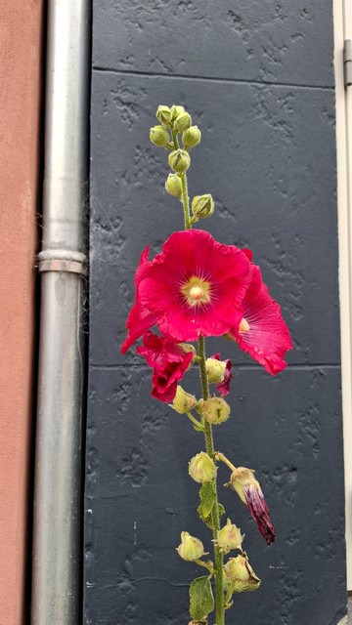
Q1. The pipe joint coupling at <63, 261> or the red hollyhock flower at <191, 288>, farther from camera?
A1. pipe joint coupling

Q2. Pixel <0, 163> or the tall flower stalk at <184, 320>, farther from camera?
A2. pixel <0, 163>

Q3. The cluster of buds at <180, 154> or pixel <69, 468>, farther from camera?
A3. pixel <69, 468>

